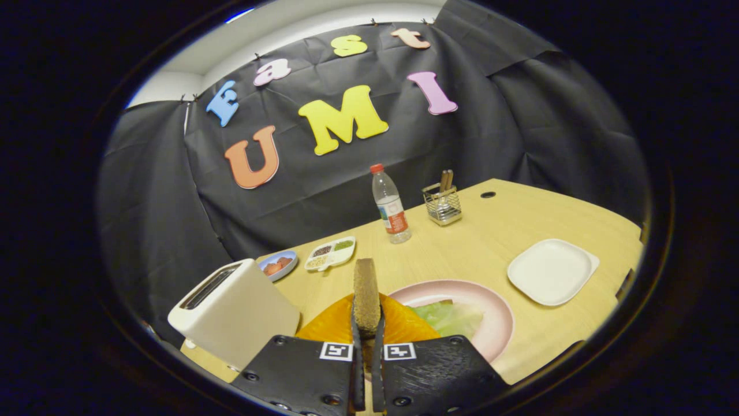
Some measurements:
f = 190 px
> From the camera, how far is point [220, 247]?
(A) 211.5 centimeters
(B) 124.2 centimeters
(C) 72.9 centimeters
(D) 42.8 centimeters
(C) 72.9 centimeters
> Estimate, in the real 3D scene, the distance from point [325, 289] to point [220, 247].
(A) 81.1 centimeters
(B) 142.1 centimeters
(A) 81.1 centimeters
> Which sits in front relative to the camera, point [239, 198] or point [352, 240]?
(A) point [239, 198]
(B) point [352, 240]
(B) point [352, 240]
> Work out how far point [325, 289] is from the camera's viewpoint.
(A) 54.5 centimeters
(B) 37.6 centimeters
(B) 37.6 centimeters
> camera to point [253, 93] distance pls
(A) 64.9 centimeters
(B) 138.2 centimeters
(A) 64.9 centimeters
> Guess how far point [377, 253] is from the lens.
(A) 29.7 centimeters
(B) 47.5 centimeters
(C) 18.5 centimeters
(B) 47.5 centimeters
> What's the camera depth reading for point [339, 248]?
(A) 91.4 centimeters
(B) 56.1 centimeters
(B) 56.1 centimeters
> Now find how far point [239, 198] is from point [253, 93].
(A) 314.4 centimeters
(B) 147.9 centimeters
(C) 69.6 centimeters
(C) 69.6 centimeters
